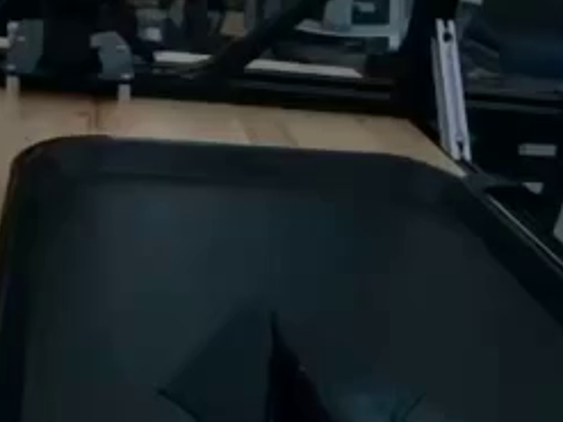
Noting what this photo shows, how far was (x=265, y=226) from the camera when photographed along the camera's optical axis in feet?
1.687

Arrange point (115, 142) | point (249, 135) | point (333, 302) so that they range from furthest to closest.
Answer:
point (249, 135), point (115, 142), point (333, 302)

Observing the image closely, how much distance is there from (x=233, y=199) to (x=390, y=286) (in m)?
0.139

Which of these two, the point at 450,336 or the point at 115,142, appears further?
the point at 115,142

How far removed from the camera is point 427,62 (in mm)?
760

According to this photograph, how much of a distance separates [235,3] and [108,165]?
9.935 ft

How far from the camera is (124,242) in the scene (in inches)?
18.24

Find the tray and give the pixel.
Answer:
[231,302]

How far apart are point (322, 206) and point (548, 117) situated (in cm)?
37.6

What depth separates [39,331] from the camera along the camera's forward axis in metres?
0.370

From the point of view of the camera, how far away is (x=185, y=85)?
2.424 ft

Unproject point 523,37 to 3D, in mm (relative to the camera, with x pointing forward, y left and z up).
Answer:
(2835, -887, 642)

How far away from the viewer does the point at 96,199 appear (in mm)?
509

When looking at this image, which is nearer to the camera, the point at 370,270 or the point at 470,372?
the point at 470,372

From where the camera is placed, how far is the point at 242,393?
0.075 m

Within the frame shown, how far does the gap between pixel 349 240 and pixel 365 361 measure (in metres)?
0.137

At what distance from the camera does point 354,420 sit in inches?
2.80

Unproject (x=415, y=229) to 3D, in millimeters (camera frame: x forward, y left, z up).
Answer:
(550, -96, -13)
